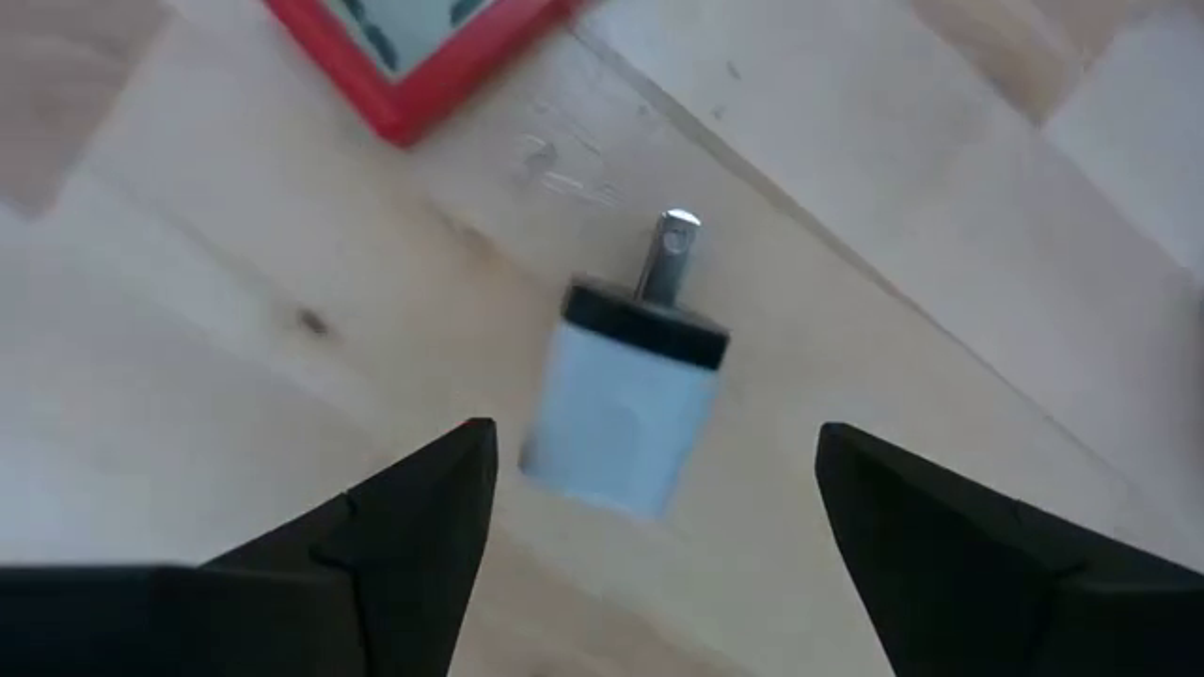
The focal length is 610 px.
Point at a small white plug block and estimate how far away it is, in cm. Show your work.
Pixel: (627, 392)
Opposite edges: (555, 335), (719, 379)
Span in pixels = sqrt((719 - 555)^2 + (379 - 335)^2) = 170 px
Actual span: about 2.5 cm
Depth = focal length * actual span / span in pixels = 610 * 2.5 / 170 = 9.0 cm
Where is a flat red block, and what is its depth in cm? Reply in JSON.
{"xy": [424, 46], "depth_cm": 9.9}
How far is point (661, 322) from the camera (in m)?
0.089
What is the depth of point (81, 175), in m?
0.107
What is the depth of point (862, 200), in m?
0.121
